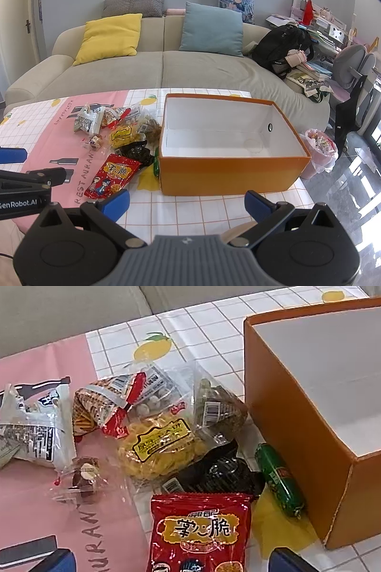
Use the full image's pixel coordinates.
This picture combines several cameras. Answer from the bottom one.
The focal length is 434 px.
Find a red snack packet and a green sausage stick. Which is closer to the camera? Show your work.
Red snack packet: pixel (199, 559), depth ~ 34.4 cm
Green sausage stick: pixel (281, 481), depth ~ 39.7 cm
Comparison: 34.4 < 39.7
Answer: red snack packet
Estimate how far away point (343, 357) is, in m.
0.49
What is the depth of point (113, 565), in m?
0.38
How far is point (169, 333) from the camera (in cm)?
64.8
